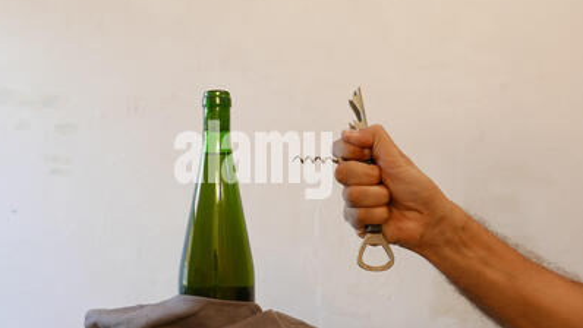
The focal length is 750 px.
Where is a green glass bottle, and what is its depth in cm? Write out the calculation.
Location: (217, 217)
Edge pixels: (216, 91), (217, 297)
Size in pixels = sqrt((217 - 216)**2 + (297 - 91)**2) = 206 px
True size ~ 21.5 cm
Depth = focal length * true size / size in pixels = 750 * 21.5 / 206 = 78.3 cm
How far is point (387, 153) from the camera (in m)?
0.86
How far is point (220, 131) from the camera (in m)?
0.77
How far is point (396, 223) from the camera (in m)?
0.97
